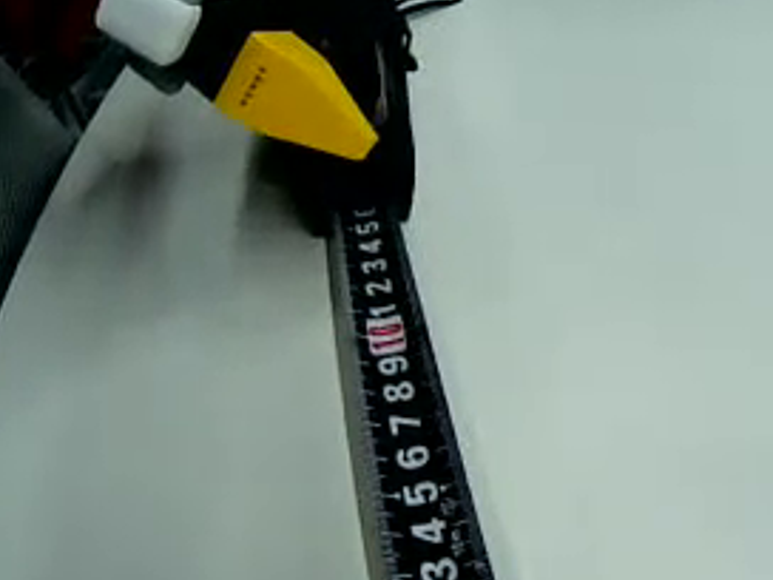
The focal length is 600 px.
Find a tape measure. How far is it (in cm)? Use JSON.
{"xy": [430, 561], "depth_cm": 12.6}
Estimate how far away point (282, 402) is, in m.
0.169
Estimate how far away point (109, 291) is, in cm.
20.2
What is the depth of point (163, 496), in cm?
15.1
